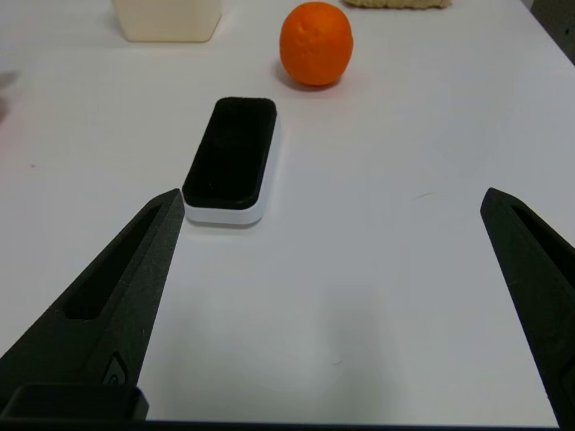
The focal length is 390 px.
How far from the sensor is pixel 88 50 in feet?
1.58

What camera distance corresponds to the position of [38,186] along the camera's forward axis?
1.092 feet

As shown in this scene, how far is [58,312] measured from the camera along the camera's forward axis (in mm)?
75

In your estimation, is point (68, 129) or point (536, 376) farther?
point (68, 129)

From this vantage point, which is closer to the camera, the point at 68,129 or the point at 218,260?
the point at 218,260

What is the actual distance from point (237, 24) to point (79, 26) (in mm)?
215

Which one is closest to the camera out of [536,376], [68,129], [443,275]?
[536,376]

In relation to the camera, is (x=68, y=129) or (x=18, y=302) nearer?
(x=18, y=302)

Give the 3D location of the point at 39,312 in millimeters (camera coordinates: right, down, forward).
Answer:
(-162, 64, 256)

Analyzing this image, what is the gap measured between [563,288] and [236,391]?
0.18 meters

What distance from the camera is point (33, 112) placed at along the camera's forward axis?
403 mm

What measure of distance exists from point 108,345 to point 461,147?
336mm

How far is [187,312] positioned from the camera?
0.826ft

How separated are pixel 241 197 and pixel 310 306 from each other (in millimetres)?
87

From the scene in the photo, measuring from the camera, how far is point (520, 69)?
1.365 feet

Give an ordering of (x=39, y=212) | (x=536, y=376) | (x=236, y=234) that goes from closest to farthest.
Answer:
(x=536, y=376) → (x=236, y=234) → (x=39, y=212)

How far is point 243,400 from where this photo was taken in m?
0.21

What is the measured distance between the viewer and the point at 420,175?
31.9cm

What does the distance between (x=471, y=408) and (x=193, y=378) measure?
0.15m

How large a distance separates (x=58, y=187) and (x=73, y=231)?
0.182 ft

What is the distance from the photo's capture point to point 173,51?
0.47 m

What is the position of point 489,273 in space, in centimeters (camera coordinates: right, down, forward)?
(13.6, 3.9, 25.7)

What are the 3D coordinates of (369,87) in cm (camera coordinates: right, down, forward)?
(8.6, -13.4, 40.4)
